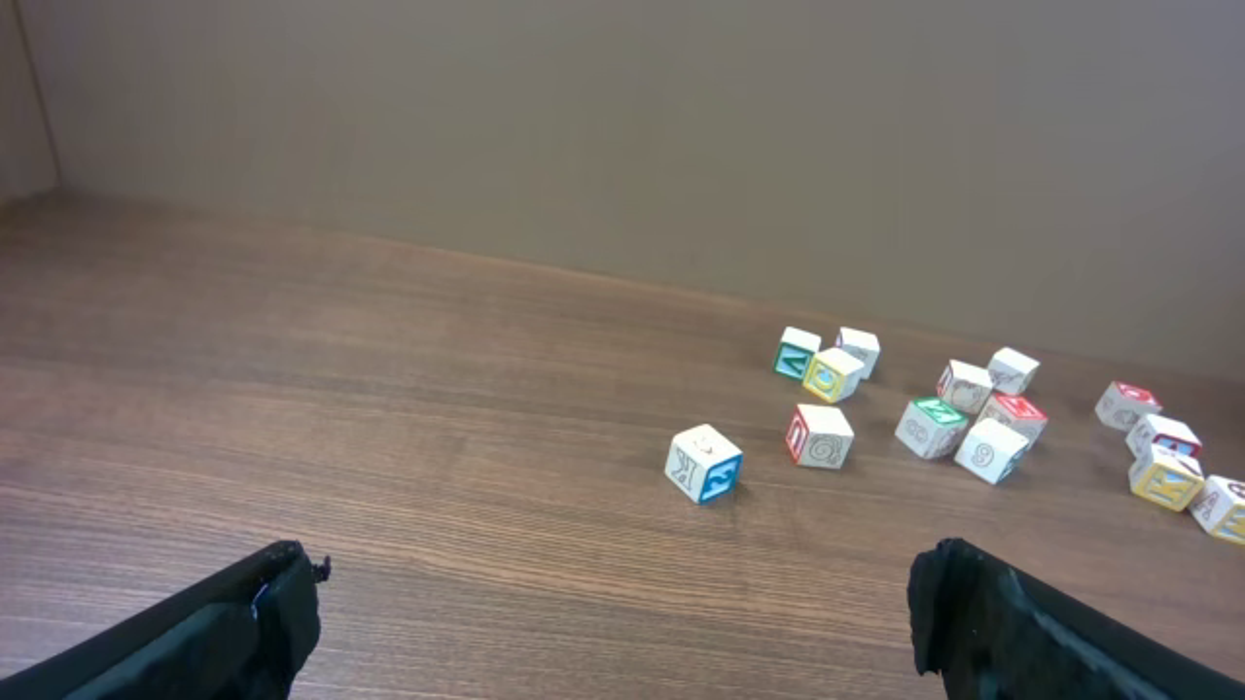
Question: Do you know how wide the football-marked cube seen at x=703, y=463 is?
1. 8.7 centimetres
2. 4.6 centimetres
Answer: 2.

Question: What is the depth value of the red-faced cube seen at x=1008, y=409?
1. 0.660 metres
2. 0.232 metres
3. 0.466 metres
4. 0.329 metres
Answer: 3.

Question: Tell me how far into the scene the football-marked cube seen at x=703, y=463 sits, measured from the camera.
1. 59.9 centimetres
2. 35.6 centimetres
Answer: 2.

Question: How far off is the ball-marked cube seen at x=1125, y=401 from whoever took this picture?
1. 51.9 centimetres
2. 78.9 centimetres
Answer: 1.

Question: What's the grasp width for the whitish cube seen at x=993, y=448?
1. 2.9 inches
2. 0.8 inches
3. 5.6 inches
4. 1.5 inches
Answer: 4.

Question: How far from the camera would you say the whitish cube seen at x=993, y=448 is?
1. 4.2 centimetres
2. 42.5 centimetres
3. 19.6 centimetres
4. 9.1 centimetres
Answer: 2.

